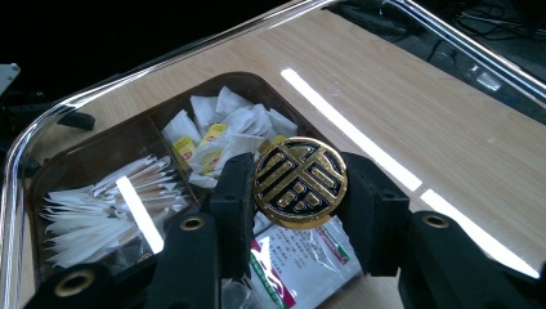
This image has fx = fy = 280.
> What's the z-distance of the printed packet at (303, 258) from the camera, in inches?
8.1
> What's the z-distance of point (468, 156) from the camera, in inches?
11.9
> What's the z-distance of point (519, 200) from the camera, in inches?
10.6
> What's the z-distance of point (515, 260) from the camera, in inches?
9.5
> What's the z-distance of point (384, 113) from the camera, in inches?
13.7
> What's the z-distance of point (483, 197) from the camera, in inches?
10.8
